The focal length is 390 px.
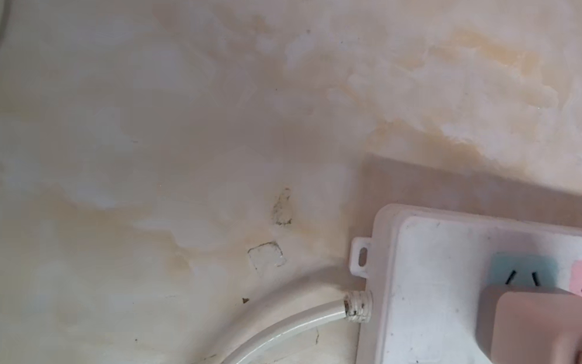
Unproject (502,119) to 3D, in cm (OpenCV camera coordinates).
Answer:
(10.4, -3.0, 17.5)

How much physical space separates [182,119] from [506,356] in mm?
145

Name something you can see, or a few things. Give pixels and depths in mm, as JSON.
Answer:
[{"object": "power strip", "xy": [429, 331], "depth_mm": 143}]

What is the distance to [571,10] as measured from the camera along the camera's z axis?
0.176 metres

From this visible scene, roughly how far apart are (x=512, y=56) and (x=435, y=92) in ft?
0.155

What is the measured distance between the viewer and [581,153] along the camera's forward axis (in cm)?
17.8

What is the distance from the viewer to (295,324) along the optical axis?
15.6 cm

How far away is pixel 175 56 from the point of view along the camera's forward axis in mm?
167

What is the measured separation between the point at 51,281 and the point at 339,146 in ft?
0.366

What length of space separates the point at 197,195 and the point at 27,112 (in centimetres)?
5.9

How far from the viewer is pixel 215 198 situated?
0.169m

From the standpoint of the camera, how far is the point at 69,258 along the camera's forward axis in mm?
166

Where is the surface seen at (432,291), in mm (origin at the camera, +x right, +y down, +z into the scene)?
(55, 39, 143)

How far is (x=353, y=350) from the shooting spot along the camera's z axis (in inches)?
6.82

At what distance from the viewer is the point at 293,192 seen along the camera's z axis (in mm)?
170
